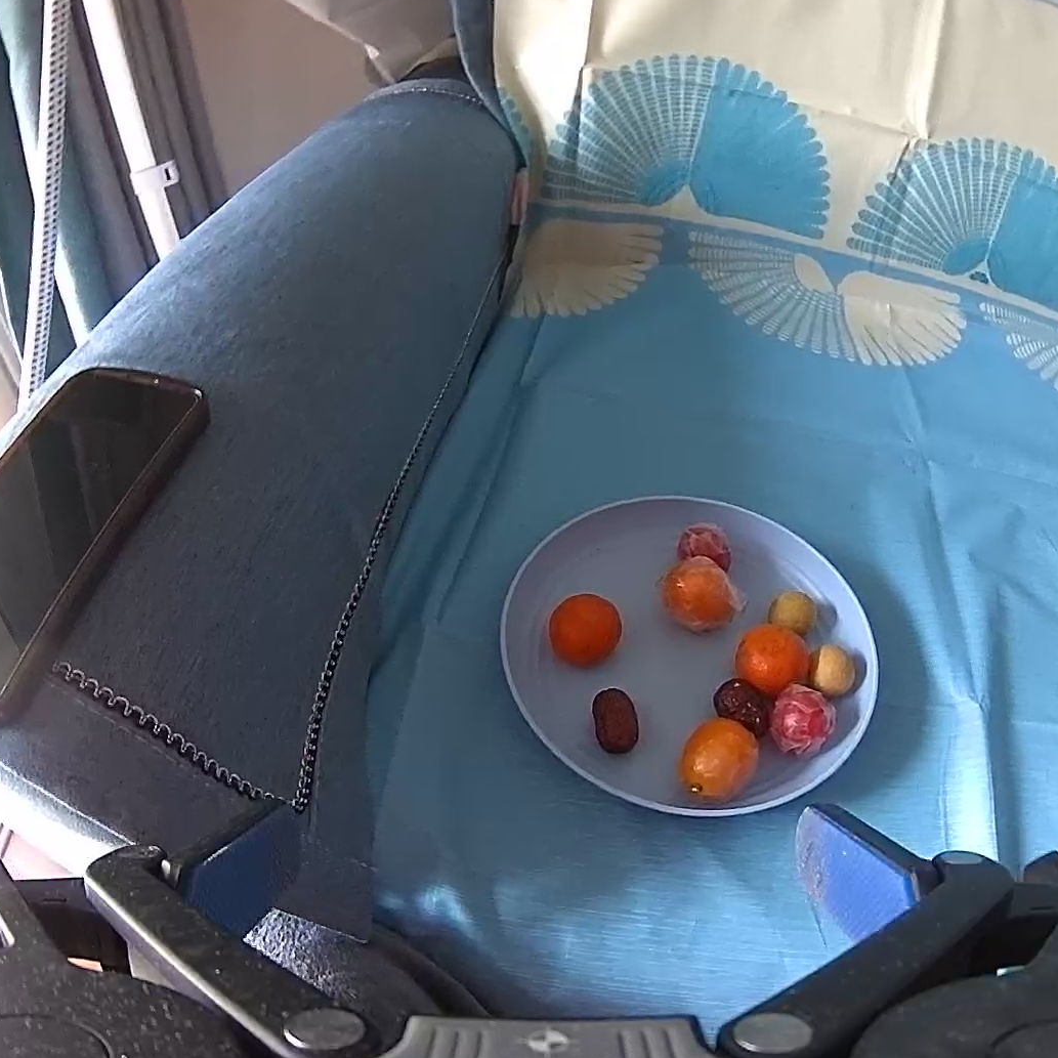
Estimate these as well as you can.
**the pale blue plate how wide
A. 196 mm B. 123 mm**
A

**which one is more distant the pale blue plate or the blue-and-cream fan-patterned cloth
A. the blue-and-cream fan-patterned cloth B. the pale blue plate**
A

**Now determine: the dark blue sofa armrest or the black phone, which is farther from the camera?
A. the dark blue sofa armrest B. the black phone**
A

